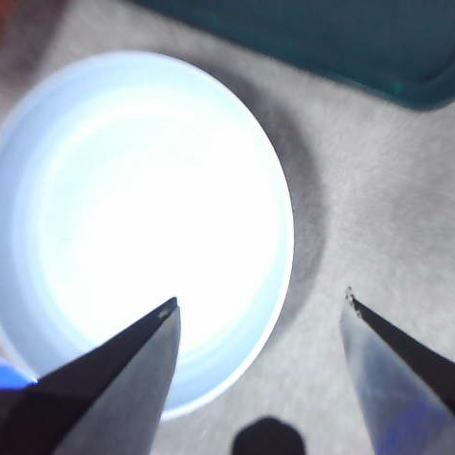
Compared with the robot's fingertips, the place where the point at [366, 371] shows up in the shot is lower.
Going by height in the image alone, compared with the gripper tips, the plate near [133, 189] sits higher.
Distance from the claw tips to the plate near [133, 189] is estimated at 157 millimeters.
